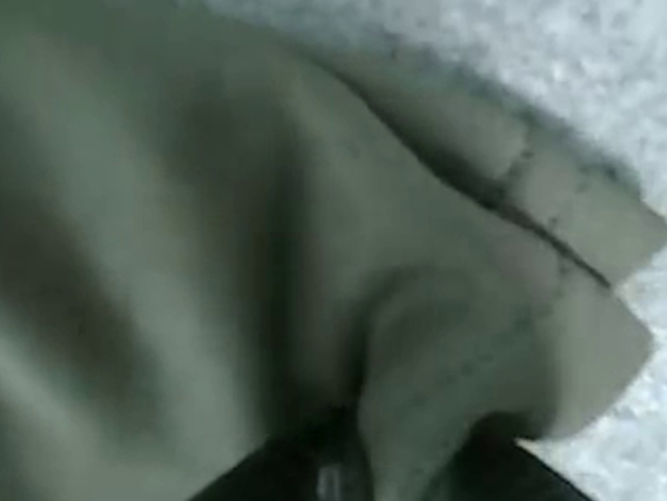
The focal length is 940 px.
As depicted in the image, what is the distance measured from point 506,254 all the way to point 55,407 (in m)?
0.052

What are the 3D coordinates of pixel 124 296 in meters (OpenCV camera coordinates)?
(-0.022, 0.005, 0.101)

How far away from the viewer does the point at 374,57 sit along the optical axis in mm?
92

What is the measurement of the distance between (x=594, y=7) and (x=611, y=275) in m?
0.029

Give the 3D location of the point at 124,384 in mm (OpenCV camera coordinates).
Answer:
(-23, 15, 107)

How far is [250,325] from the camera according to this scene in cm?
10.4

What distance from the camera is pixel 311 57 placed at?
9.2 cm

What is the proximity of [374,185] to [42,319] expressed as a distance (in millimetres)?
37

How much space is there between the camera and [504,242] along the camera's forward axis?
9.8 centimetres

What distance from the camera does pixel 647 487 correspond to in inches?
4.86

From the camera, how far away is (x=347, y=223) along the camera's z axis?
98 mm

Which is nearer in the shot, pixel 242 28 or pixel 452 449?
pixel 242 28

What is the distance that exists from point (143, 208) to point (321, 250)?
0.060 feet

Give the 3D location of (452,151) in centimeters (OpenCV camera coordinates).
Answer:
(1.2, -1.0, 9.3)

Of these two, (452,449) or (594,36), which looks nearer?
(594,36)

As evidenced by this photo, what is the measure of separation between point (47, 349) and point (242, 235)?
0.024m

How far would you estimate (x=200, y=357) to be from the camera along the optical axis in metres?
0.105

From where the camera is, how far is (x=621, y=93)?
0.093 meters

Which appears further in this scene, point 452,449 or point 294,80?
point 452,449

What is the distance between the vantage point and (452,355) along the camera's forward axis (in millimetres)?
104
